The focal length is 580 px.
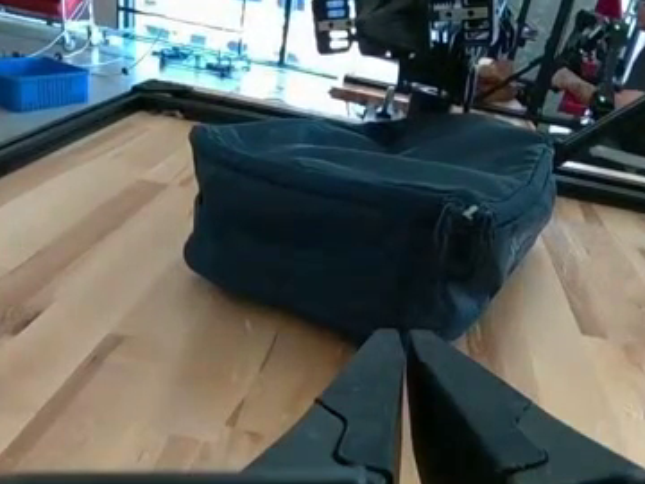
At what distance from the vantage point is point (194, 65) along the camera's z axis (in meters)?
3.940

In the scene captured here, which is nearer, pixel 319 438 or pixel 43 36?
pixel 319 438

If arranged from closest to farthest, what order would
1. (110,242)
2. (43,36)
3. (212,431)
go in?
1. (212,431)
2. (110,242)
3. (43,36)

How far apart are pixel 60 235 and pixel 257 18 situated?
3.639 meters

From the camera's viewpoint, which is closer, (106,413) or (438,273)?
(106,413)

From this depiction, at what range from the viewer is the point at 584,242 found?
0.584m

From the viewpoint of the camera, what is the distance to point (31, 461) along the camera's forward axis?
0.250 metres

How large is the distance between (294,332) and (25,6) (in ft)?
13.751

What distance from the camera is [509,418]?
68 millimetres

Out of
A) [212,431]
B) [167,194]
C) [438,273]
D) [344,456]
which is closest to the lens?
[344,456]

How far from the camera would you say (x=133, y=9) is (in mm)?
3863

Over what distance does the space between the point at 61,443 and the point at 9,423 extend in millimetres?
27

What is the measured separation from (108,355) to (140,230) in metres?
0.151

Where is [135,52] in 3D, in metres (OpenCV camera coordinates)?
(-1.223, -1.239, 3.912)

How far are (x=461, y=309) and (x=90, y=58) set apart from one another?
403.0cm

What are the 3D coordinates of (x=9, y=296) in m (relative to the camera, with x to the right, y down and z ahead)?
(-0.183, 0.032, 0.348)

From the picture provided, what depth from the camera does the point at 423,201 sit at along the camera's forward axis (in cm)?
33.4

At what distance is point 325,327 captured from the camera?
385 mm

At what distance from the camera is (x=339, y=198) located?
352mm

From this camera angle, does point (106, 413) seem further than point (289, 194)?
No

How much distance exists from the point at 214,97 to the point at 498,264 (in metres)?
0.584

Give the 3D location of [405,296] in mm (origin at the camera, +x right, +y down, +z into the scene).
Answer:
(52, 34, 356)

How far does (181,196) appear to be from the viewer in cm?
51.6
